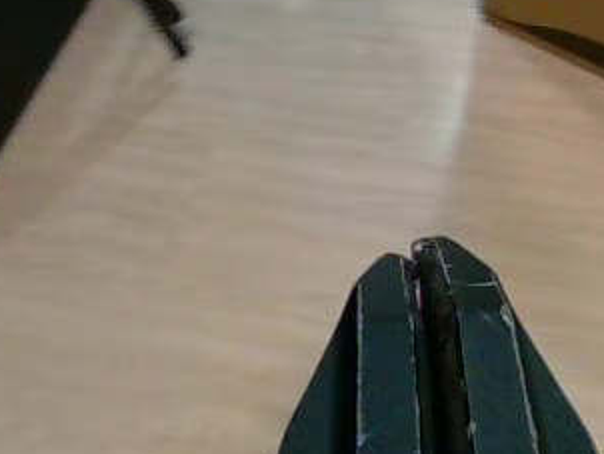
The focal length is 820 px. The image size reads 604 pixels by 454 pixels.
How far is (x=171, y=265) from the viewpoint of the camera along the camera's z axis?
922 mm

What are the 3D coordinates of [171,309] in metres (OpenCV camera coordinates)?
(-0.140, 0.088, 0.898)

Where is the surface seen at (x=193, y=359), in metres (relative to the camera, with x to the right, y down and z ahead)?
(-0.112, 0.137, 0.869)

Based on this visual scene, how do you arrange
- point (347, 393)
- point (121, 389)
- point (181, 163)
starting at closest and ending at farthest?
point (347, 393) → point (121, 389) → point (181, 163)

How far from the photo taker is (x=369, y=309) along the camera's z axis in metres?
0.09

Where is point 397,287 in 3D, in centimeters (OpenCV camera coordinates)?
(1.1, 0.7, 9.1)

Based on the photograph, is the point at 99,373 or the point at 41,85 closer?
the point at 99,373

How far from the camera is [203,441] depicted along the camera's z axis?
83.1cm

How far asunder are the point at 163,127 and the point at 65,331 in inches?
10.87

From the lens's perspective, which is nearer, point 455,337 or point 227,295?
point 455,337

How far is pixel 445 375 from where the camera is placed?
0.258 ft

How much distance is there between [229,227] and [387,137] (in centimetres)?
21.5

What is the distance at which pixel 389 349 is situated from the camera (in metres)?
0.08

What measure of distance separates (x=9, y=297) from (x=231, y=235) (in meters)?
0.26

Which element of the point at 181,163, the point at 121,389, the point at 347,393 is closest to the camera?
the point at 347,393

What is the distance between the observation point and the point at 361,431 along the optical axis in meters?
0.07

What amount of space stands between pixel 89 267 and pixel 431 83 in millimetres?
462

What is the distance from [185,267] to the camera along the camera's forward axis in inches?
36.15

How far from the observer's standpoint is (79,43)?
1.12 m

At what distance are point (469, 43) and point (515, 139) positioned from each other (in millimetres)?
163

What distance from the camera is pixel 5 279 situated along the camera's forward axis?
94.7 centimetres

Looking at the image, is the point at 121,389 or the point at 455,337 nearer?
the point at 455,337
